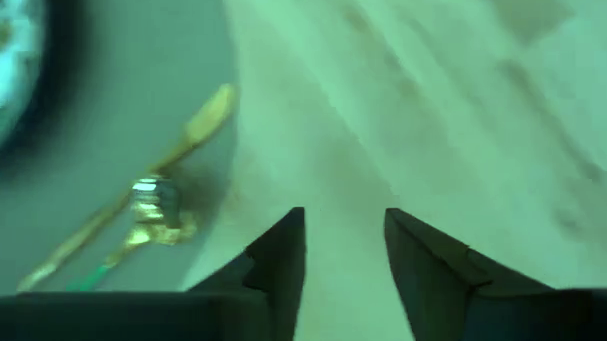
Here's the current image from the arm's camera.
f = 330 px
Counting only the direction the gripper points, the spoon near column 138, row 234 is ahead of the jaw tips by 8.1 cm.
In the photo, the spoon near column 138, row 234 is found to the left of the gripper.
